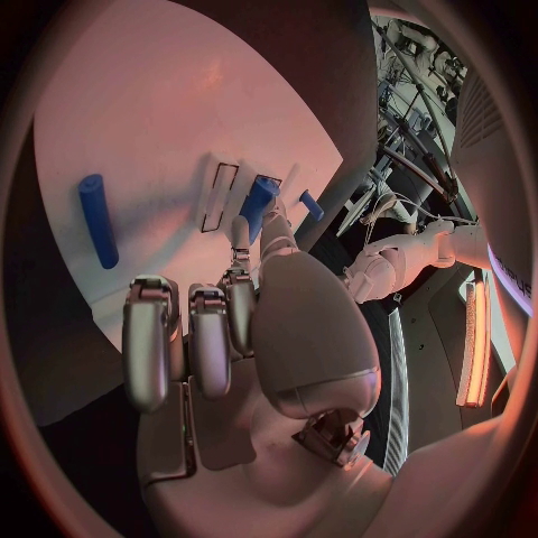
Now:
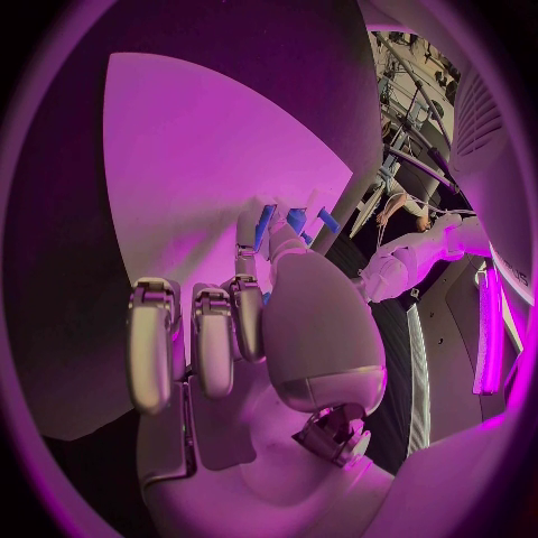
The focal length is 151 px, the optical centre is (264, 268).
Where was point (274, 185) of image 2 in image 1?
[238, 143]
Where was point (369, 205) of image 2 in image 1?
[358, 206]
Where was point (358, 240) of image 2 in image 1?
[343, 238]
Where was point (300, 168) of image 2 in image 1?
[276, 130]
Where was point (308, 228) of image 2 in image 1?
[289, 210]
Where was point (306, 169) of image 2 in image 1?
[284, 134]
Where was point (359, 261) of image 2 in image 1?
[343, 259]
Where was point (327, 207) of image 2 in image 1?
[312, 192]
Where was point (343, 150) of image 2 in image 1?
[333, 127]
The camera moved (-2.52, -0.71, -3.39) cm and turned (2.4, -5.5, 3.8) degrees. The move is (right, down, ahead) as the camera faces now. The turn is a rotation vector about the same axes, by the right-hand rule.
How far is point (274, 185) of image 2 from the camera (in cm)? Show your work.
Same point in image 1: (238, 143)
Lens distortion: too large to triangulate
Depth: about 14.1 cm
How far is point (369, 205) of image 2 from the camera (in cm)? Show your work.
Same point in image 1: (358, 206)
Lens distortion: too large to triangulate
Depth: about 133.1 cm
